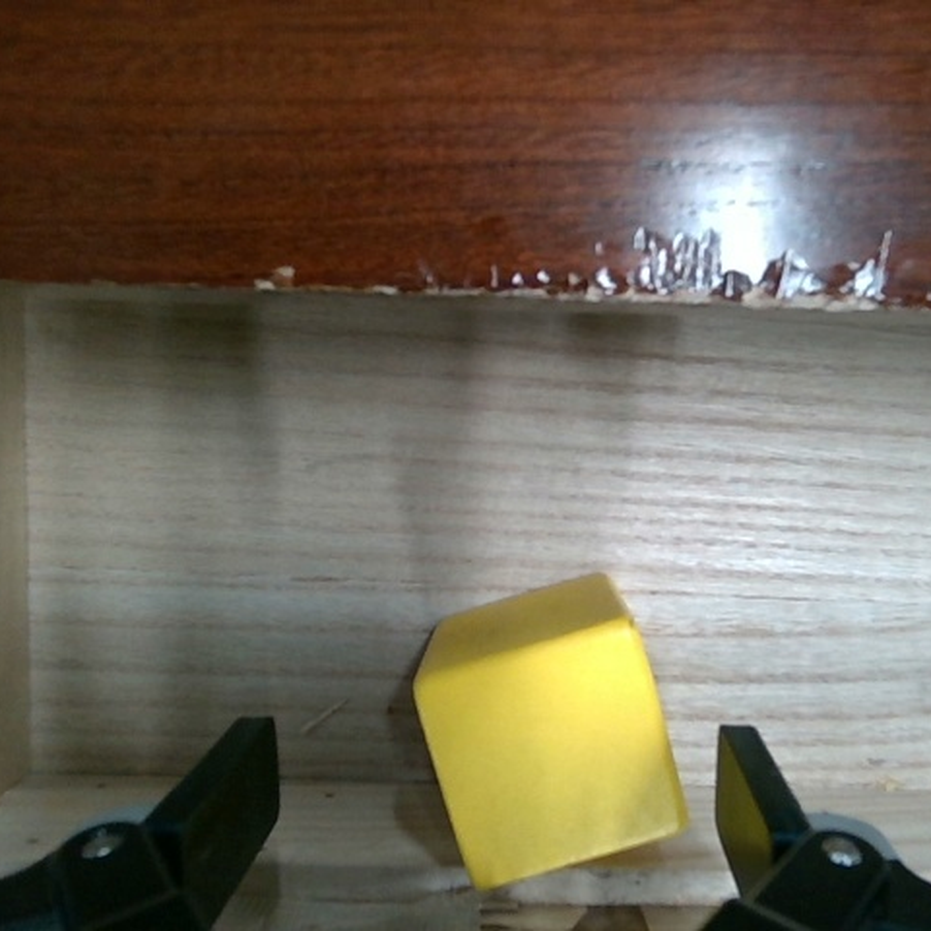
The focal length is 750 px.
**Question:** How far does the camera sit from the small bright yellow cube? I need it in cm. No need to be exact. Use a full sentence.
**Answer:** The depth of the small bright yellow cube is 15 centimetres.

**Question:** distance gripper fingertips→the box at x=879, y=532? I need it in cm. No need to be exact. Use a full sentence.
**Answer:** From the fingertips, the distance to the box at x=879, y=532 comes to 12 centimetres.

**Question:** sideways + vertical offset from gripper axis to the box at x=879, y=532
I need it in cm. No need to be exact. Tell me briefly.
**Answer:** It's 10 centimetres right and 4 centimetres up.

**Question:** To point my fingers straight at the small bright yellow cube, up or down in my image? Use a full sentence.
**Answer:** For the fingers to point right at the small bright yellow cube, the wrist-cam view says move up.

